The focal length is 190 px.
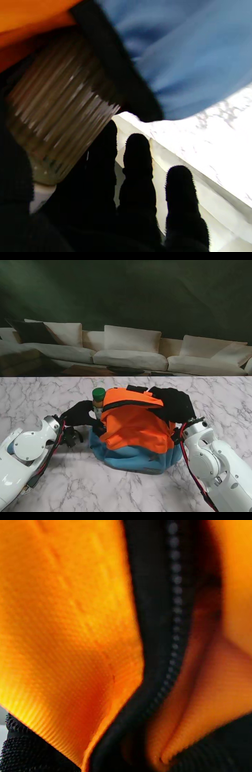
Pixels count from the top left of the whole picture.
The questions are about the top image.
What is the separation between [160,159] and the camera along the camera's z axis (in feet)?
2.30

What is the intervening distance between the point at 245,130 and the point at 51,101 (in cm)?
22.6

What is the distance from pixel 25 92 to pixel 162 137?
0.40 m

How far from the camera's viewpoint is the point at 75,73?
91 millimetres

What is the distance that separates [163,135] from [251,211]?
12.76 inches

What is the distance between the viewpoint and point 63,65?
89 millimetres

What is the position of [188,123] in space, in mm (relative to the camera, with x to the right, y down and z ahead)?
(95, -4, 327)

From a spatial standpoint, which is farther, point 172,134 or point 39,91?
point 172,134

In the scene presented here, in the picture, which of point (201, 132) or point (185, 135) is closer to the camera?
point (201, 132)

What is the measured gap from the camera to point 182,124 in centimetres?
34.3

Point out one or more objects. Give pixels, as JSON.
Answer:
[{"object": "side pocket", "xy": [114, 66]}]

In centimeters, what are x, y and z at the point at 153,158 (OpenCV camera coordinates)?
(9.4, 11.9, 71.9)

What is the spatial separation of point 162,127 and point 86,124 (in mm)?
330

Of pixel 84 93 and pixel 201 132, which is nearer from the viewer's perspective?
pixel 84 93

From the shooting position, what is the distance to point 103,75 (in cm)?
9.5

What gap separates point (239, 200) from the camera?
0.56 m

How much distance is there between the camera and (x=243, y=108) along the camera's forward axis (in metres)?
0.22

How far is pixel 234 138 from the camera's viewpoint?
0.874 ft
